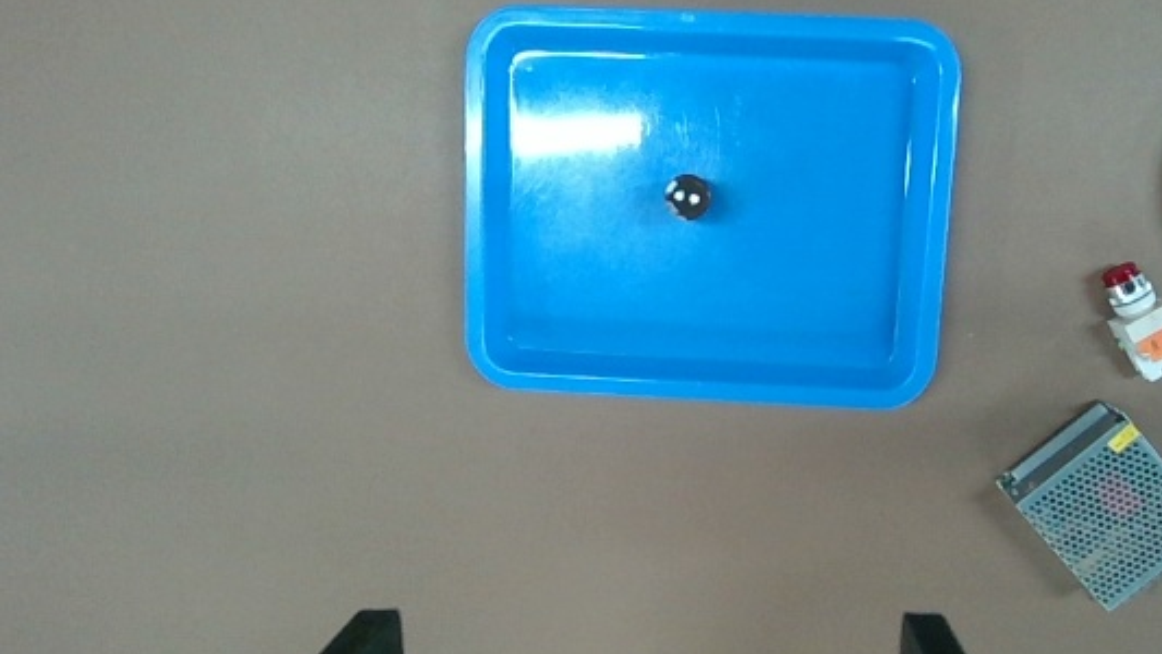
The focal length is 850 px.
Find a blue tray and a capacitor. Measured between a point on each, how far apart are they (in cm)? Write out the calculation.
Blue tray: pixel (495, 201), depth: about 59.7 cm
Capacitor: pixel (692, 199), depth: about 55.4 cm
Gap in the image plane: about 13.9 cm
Depth gap = 59.7 - 55.4 = 4.3 cm
Total distance = sqrt(gap in the image plane^2 + depth gap^2) = sqrt(13.9^2 + 4.3^2) = 14.5 cm
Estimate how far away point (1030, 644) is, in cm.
65.3
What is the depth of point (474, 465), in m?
0.645
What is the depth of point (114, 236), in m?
0.625
